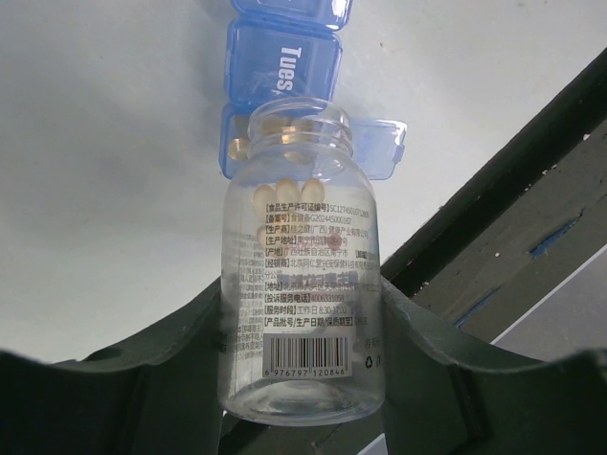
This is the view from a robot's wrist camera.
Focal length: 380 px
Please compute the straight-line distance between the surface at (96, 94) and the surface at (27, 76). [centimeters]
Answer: 2 centimeters.
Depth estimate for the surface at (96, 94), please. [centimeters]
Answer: 13 centimeters.
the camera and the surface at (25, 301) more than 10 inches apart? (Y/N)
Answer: N.
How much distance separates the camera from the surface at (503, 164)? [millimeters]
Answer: 223 millimeters.
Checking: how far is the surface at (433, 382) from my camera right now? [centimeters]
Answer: 7 centimeters.
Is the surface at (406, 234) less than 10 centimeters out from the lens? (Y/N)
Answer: N.
